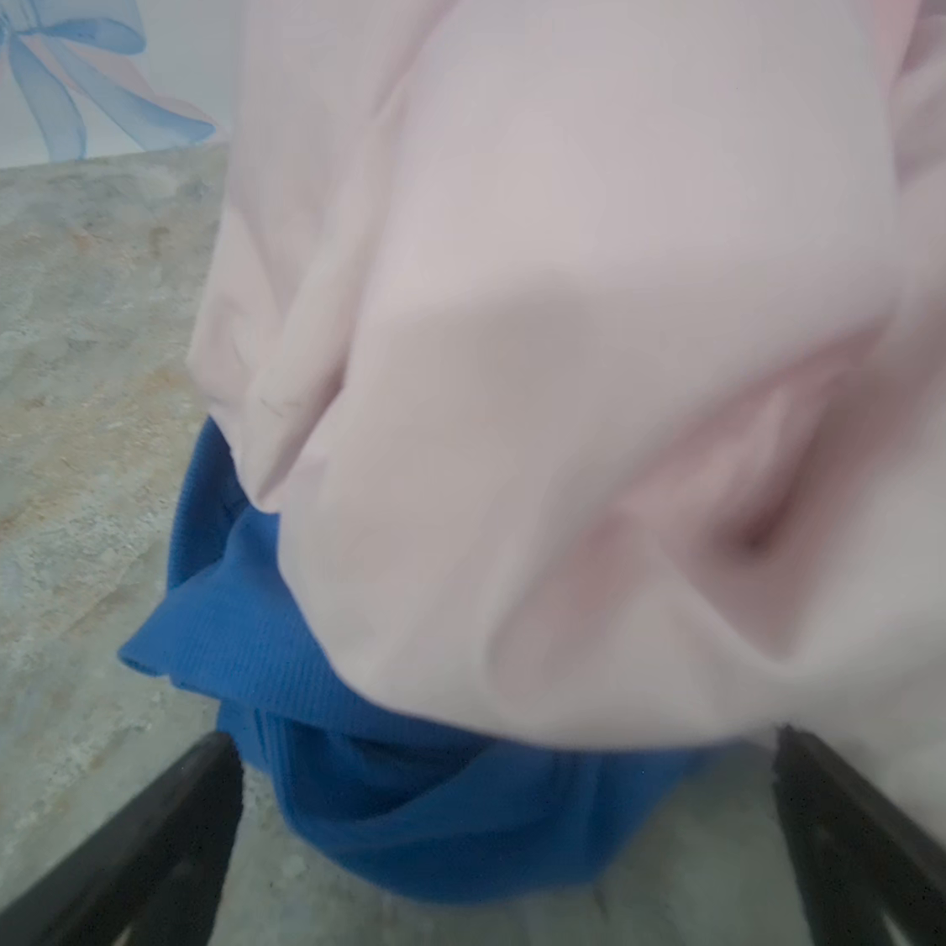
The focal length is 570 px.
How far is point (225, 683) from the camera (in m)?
0.13
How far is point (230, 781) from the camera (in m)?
0.09
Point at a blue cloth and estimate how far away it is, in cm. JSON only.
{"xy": [459, 817], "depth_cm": 12.0}
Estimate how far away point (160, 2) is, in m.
0.36
